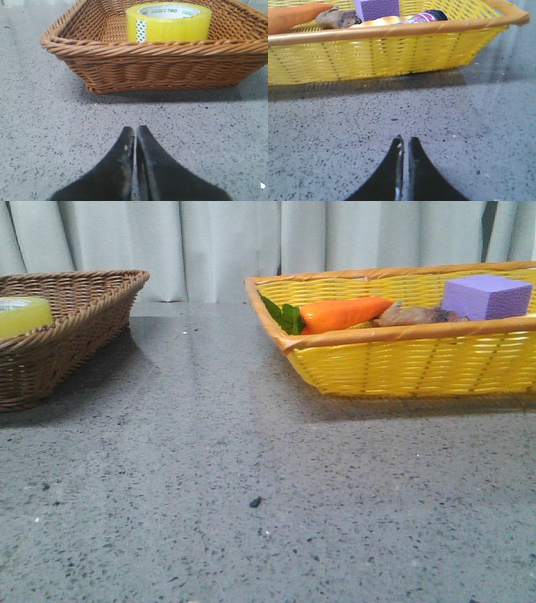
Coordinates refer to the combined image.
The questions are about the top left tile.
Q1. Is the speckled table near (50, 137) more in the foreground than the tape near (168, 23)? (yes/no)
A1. Yes.

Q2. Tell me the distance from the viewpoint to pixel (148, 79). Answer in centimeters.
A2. Approximately 21.4 cm.

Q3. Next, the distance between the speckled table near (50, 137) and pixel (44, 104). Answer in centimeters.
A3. Approximately 5.3 cm.

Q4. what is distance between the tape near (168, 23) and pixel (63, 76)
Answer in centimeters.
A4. Approximately 14.7 cm.

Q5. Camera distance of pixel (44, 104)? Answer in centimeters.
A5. Approximately 22.1 cm.

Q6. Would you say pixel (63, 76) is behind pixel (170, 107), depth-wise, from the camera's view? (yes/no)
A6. Yes.

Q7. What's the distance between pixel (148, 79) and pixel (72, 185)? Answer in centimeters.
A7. Approximately 16.5 cm.

